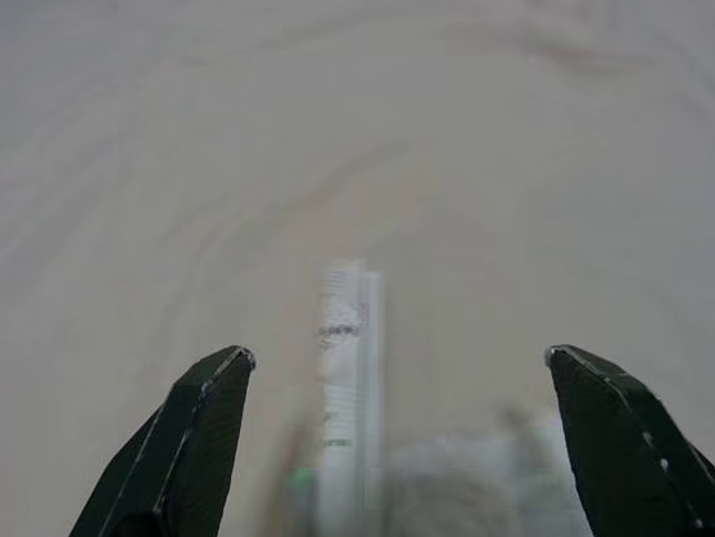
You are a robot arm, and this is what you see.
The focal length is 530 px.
[request] Estimate, in the real 3D scene, the distance from the thin printed strip @ (348, 360) to the spot at (508, 490).
a: 7.5 centimetres
b: 4.5 centimetres
[reply] a: 7.5 centimetres
[request] Please estimate how far the spot at (73, 247) lies from the spot at (630, 63).
a: 55.4 centimetres
b: 32.5 centimetres
[reply] b: 32.5 centimetres
[request] What's the range from the camera to the spot at (73, 247)?
a: 27.6 centimetres
b: 56.9 centimetres
[reply] a: 27.6 centimetres
[request] Given the thin printed strip @ (348, 360) and the spot at (134, 240), return the one closer to the camera.
a: the thin printed strip @ (348, 360)
b: the spot at (134, 240)
[reply] a: the thin printed strip @ (348, 360)
[request] How far away from the viewer does the spot at (471, 466) sit?
a: 16.6 centimetres
b: 33.7 centimetres
[reply] a: 16.6 centimetres
[request] What's the as-the-crow-flies distance from the spot at (168, 513) to the spot at (503, 463)?
a: 38.8 centimetres
b: 21.9 centimetres
c: 7.0 centimetres
d: 12.4 centimetres
[reply] d: 12.4 centimetres
[request] What's the depth of the spot at (503, 463) in this frame?
a: 16.4 centimetres
b: 25.0 centimetres
c: 10.7 centimetres
[reply] a: 16.4 centimetres
